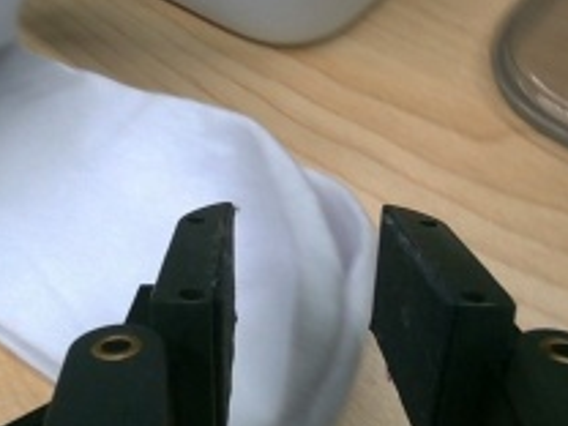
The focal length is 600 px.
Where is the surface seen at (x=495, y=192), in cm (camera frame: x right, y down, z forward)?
(5.9, -0.6, 16.8)

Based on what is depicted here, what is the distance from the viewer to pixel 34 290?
151 millimetres

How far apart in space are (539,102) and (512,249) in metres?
0.05

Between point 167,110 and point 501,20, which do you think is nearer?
point 167,110

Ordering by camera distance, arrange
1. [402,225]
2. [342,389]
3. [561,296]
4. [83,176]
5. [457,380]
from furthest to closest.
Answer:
[83,176]
[561,296]
[342,389]
[402,225]
[457,380]

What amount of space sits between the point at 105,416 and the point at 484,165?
0.14 meters

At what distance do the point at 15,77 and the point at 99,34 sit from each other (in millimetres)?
35

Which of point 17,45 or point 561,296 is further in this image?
point 17,45

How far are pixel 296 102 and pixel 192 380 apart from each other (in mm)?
129

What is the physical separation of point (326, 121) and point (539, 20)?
0.268ft

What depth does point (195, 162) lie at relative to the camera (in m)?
0.17

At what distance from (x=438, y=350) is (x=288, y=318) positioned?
0.06 m

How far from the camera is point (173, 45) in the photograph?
206 millimetres

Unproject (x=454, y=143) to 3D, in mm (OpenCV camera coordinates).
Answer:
(50, -20, 178)

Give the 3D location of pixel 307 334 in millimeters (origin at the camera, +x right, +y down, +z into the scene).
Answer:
(5, 26, 127)

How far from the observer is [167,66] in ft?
0.66

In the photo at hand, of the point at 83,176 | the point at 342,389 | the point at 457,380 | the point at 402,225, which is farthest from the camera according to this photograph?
the point at 83,176

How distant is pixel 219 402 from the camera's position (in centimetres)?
7.9

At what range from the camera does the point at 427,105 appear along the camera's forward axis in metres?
0.19

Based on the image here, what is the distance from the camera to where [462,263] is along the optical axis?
0.272 ft

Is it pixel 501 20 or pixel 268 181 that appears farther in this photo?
pixel 501 20

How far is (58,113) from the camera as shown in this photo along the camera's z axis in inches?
7.33

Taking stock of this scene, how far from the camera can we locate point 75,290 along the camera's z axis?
0.494 ft
